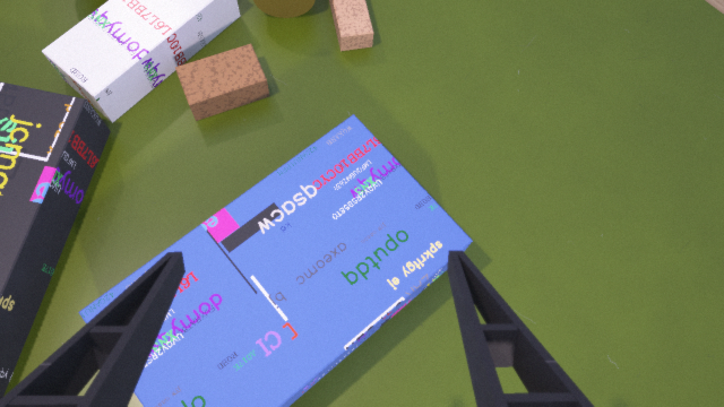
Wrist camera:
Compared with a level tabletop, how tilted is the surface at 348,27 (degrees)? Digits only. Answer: 0
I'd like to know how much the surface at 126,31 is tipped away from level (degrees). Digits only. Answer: 0
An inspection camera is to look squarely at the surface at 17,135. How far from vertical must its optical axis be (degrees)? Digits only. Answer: 0
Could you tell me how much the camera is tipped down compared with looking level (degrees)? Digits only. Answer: 69
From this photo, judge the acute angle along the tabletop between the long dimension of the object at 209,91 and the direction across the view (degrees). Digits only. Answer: 23
